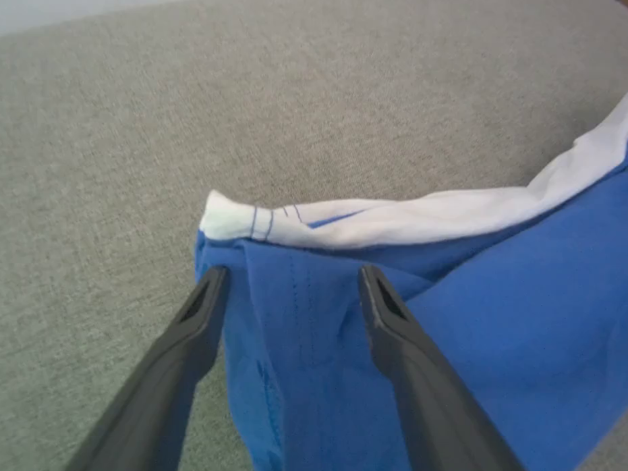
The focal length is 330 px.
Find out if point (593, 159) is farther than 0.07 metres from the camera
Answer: yes
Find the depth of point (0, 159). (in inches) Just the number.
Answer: 5.9
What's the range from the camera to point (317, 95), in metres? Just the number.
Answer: 0.197
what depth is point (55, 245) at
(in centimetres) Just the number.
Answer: 13.4
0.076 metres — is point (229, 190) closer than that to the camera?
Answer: no
